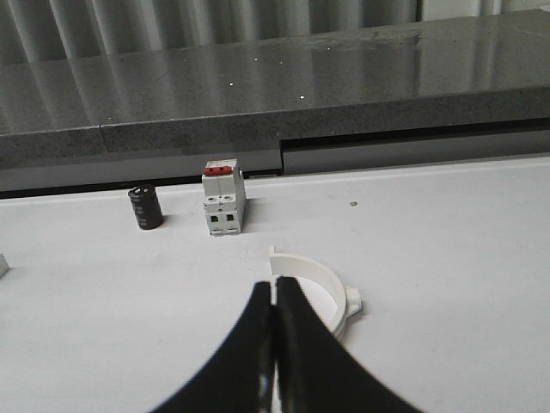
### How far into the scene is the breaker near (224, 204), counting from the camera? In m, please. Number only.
0.454

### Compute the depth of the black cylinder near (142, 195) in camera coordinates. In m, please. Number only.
0.482

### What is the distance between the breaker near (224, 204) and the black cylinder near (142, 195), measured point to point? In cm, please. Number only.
10.1

